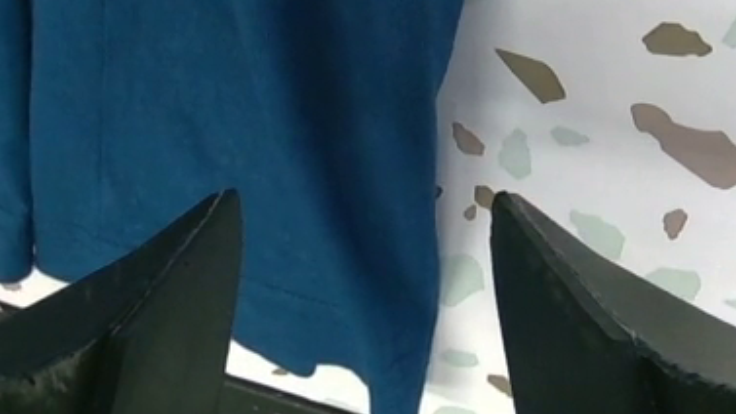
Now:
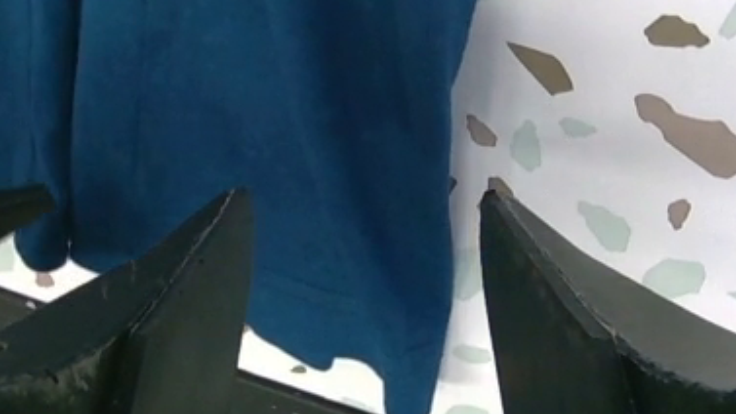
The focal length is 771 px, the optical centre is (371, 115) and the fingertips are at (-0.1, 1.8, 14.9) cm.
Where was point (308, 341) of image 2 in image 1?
[289, 348]
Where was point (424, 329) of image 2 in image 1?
[411, 335]
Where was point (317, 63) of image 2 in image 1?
[291, 73]
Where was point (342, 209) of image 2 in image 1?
[322, 221]
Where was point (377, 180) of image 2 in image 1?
[359, 191]
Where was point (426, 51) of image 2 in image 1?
[409, 63]
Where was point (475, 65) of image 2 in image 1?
[461, 73]
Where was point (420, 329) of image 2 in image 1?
[407, 335]
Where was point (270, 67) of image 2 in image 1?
[241, 74]
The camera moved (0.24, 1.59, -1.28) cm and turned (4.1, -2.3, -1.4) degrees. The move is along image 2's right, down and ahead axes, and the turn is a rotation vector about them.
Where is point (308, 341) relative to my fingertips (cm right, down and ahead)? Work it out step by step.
Match in image 1: (289, 348)
Lens distortion: small
With the camera's turn undone = (289, 348) rotated by (-4.1, 2.3, 1.4) degrees = (312, 407)
Disparity in y = 407 - 341 = 66 px
Pixels from centre = 407 - 115 = 292 px
Depth = (focal length * move down - pixels from centre * move ahead) / disparity = (771 * 1.59 - 292 * (-1.28)) / 66 = (1225.89 - (-373.76)) / 66 = 1599.65 / 66 = 24.2 cm
Right of the camera = (x - centre x) * depth / focal length = (308 - 371) * 24.2 / 771 = -2.0 cm
Down from the camera = (y - centre y) * depth / focal length = (341 - 115) * 24.2 / 771 = 7.1 cm
Offset = (right, down, depth) - fingertips = (-2.0, 7.1, 24.2) - (-0.1, 1.8, 14.9) = (-1.9, 5.3, 9.3) cm
Would closing now pinch that exact spot? no
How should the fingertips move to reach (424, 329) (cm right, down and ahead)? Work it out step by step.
Match in image 1: (411, 335)
Lens distortion: small
With the camera's turn undone = (411, 335) rotated by (-4.1, 2.3, 1.4) degrees = (437, 398)
Disparity in y = 398 - 329 = 69 px
Pixels from centre = 398 - 115 = 283 px
Depth = (focal length * move down - pixels from centre * move ahead) / disparity = (771 * 1.59 - 283 * (-1.28)) / 69 = (1225.89 - (-362.24)) / 69 = 1588.13 / 69 = 23.0 cm
Right of the camera = (x - centre x) * depth / focal length = (424 - 371) * 23.0 / 771 = 1.6 cm
Down from the camera = (y - centre y) * depth / focal length = (329 - 115) * 23.0 / 771 = 6.4 cm
Offset = (right, down, depth) - fingertips = (1.6, 6.4, 23.0) - (-0.1, 1.8, 14.9) = (1.7, 4.6, 8.1) cm
Would closing now pinch that exact spot? no
